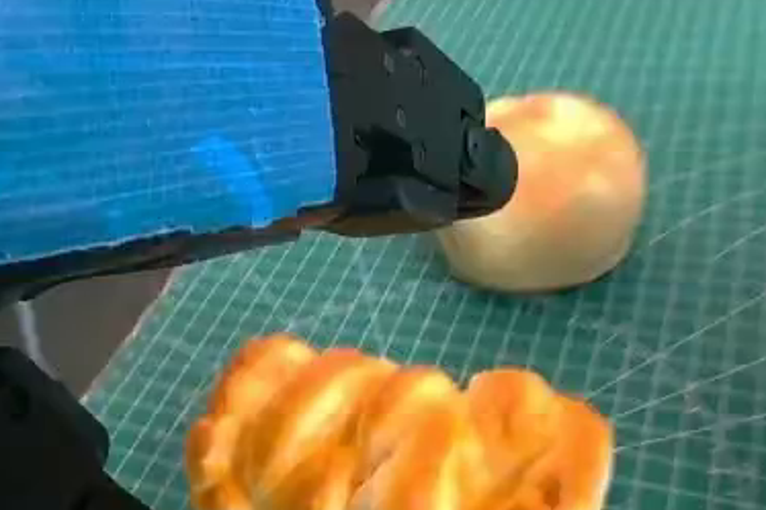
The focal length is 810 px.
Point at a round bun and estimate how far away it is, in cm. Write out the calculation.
Location: (545, 189)
Edge pixels: (511, 291), (590, 99)
Span in the image = √((590 − 511)² + (291 − 99)²) = 208 px
Physical span ≈ 7.0 cm
Depth = focal length × physical span / span in the image = 810 × 7.0 / 208 = 27.3 cm
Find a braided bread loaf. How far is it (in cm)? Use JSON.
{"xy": [402, 498], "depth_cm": 18.6}
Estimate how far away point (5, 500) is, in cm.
7.9
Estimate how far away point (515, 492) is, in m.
0.184
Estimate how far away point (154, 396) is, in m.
0.278
